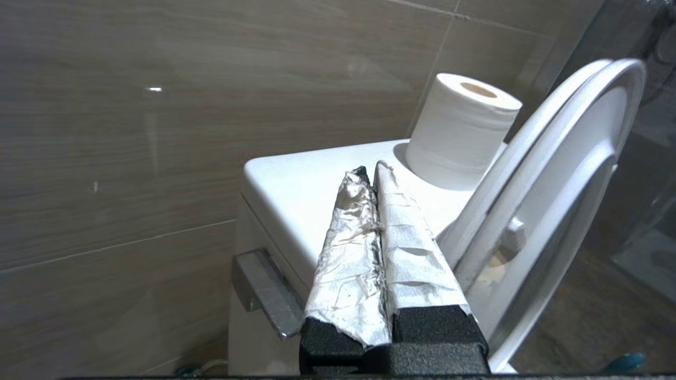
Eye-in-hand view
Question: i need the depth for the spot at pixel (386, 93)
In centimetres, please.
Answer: 55.2 centimetres

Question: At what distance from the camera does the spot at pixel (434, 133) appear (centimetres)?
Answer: 36.9 centimetres

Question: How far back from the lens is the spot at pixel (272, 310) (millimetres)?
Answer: 264 millimetres

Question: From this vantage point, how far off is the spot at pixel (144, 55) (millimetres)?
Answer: 355 millimetres

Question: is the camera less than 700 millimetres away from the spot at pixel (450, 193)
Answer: Yes

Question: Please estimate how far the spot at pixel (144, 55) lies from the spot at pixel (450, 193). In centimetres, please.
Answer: 35.5 centimetres

